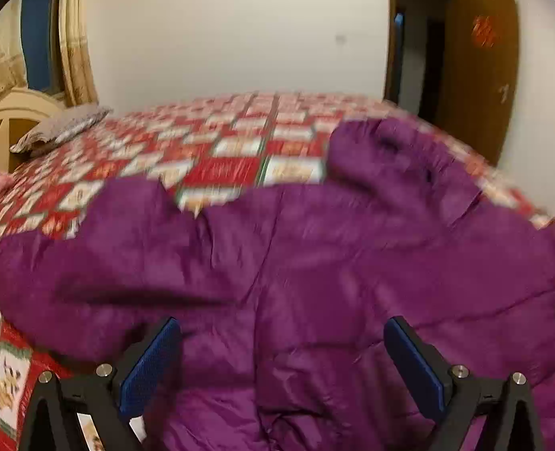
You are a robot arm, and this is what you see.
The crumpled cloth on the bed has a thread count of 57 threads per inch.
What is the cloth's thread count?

The cloth's thread count is 57 threads per inch.

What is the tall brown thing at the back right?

A door

Estimate the true distance between pixel (x=261, y=233) and the spot at pixel (x=318, y=275).

52 millimetres.

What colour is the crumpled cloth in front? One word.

Purple

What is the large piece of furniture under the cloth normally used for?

It is normally used for sleeping or resting on.

